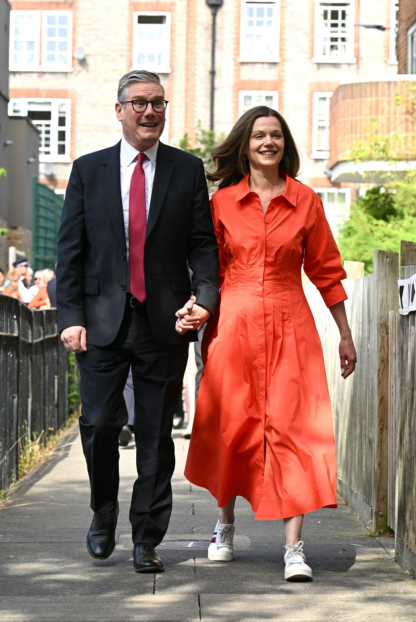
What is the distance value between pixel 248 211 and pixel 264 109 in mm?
504

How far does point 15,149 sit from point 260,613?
2540 centimetres

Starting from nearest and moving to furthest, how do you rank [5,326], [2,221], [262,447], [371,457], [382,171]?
[262,447] → [371,457] → [5,326] → [382,171] → [2,221]

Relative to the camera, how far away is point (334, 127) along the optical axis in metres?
20.0

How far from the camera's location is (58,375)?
9.81 metres

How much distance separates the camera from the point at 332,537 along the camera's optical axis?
5.29 m

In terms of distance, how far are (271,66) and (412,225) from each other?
23.3 m

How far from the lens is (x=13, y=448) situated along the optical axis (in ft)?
22.3

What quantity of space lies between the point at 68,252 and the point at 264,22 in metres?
32.6

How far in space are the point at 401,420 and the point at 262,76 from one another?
1260 inches

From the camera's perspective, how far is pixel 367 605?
3799mm

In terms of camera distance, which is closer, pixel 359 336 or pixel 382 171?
pixel 359 336

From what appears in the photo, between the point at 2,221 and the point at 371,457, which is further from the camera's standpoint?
the point at 2,221

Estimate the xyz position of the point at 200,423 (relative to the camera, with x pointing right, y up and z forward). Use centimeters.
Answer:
(-3, -55, 470)

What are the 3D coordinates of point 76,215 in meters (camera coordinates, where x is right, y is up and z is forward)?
(-0.61, 0.45, 4.50)

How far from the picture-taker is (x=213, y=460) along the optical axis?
4.66m

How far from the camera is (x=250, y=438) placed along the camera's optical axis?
4.55 meters

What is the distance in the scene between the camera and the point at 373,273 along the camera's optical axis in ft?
17.1

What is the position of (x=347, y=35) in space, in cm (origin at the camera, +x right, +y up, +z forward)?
(509, 1003, 3531)

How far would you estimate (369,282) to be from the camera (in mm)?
5480

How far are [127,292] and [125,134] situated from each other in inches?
30.4

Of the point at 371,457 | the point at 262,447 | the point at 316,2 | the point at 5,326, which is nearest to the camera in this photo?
the point at 262,447

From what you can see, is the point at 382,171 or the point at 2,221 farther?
the point at 2,221
